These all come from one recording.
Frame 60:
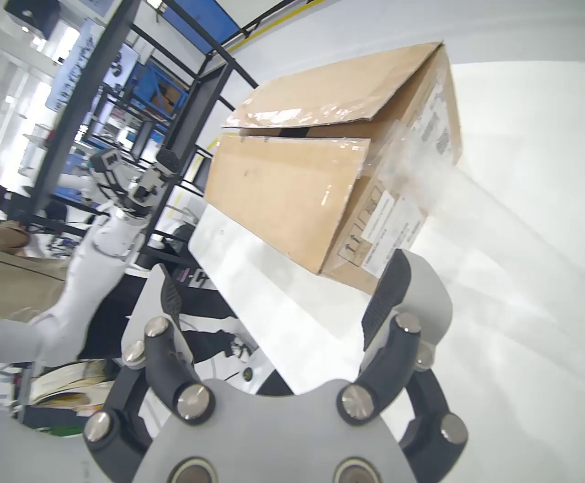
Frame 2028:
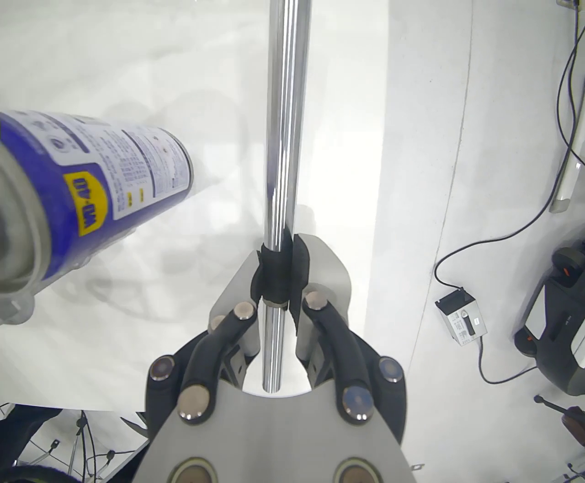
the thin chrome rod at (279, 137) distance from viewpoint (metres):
0.089
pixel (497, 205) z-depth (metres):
0.736
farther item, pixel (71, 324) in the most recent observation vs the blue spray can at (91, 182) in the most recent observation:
pixel (71, 324) in the most recent observation
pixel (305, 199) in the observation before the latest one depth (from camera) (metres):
0.220
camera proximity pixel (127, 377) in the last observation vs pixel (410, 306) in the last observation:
pixel (127, 377) in the last observation
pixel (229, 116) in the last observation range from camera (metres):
0.118
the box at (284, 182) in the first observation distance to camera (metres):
0.247
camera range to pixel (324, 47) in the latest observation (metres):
0.104
